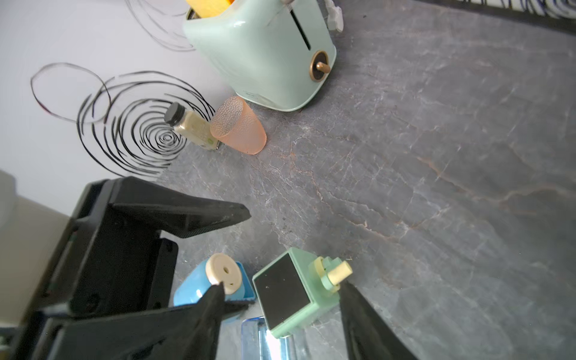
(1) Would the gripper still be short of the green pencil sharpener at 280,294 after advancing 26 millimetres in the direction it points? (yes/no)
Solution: Yes.
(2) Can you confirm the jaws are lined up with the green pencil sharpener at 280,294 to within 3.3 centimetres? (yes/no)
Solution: No.
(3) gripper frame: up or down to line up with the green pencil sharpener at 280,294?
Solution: Down.
